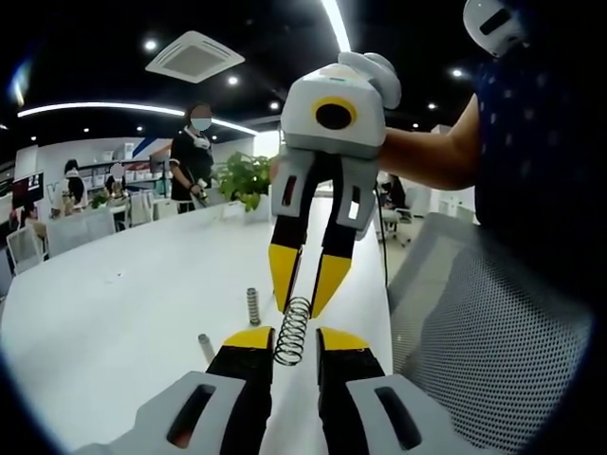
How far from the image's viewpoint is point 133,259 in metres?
0.443

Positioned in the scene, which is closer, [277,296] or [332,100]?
[332,100]

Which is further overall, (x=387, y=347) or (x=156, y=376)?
(x=387, y=347)

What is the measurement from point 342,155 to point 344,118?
0.044 m

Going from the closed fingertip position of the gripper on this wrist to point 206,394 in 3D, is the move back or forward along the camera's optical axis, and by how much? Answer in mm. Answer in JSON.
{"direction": "back", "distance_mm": 70}

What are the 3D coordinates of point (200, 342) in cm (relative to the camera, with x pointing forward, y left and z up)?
(15.0, 9.4, -10.1)

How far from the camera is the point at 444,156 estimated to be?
0.236 metres

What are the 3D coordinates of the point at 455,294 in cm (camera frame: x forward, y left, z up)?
(18.6, -19.1, -7.4)

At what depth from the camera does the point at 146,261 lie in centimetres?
44.5

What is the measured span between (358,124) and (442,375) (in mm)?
240

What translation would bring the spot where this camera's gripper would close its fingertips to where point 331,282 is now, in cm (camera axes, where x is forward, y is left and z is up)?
(1.7, -1.7, 2.6)

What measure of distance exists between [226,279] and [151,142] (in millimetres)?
4913

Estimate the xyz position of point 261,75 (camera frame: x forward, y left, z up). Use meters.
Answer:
(2.648, 0.700, 2.792)

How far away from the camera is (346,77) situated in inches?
3.79

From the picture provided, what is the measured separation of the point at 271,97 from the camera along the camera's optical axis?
3.477 meters

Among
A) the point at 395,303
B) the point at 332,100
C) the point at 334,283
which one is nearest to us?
the point at 332,100

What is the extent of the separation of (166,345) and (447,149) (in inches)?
19.68

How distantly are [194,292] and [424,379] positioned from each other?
387mm

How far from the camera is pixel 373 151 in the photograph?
0.139 metres

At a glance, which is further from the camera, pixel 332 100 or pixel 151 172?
pixel 151 172

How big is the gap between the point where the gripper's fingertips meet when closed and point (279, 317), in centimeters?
18.5

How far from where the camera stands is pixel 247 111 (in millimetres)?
3992

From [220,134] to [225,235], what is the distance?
18.830ft

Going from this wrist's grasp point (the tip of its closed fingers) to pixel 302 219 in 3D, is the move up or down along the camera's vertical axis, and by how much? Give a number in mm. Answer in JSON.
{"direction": "up", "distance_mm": 69}

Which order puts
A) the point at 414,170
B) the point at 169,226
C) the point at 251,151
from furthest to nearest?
the point at 251,151 → the point at 169,226 → the point at 414,170

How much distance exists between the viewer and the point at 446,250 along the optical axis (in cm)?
24.3

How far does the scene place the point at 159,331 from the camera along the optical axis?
0.214 m
